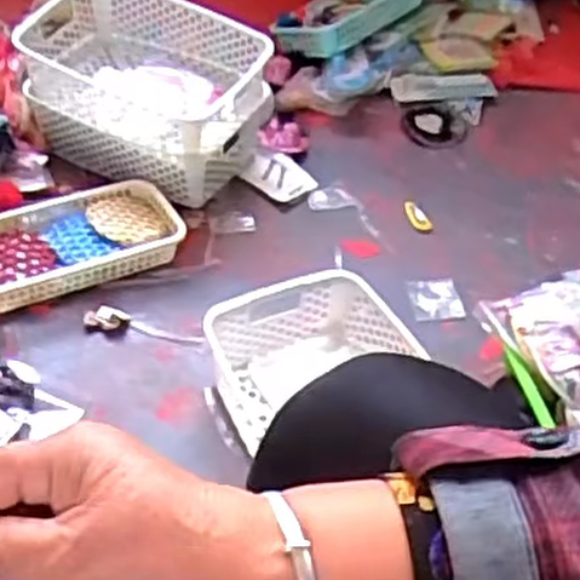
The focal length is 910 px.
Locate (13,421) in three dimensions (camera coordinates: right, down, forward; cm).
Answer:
(-29.0, 13.9, 92.9)

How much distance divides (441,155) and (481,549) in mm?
1095

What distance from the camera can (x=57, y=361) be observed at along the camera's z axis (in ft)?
3.273

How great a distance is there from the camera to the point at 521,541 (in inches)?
12.27

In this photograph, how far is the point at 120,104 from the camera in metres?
1.099

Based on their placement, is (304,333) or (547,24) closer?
(304,333)

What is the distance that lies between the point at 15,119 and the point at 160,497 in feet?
3.390

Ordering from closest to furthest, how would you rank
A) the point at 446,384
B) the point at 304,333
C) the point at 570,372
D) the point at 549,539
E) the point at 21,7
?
the point at 549,539 < the point at 446,384 < the point at 570,372 < the point at 304,333 < the point at 21,7

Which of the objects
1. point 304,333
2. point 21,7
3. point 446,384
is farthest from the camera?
point 21,7

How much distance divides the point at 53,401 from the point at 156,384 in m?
0.118

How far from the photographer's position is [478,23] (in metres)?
1.574

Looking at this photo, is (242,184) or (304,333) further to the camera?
(242,184)

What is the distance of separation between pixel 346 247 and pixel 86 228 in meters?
0.330

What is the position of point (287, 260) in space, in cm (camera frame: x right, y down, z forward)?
(-0.4, -3.6, 116.7)

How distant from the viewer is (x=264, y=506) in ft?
1.037

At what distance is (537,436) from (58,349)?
0.762 meters

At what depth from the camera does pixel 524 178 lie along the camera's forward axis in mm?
1347

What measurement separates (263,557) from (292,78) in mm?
1163

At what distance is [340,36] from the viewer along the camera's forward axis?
1.413 meters

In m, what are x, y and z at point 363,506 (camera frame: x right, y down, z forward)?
(0.026, 0.077, 0.320)

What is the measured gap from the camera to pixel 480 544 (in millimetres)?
308

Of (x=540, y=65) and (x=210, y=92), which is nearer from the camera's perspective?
(x=210, y=92)

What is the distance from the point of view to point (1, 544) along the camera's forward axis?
29.3 centimetres
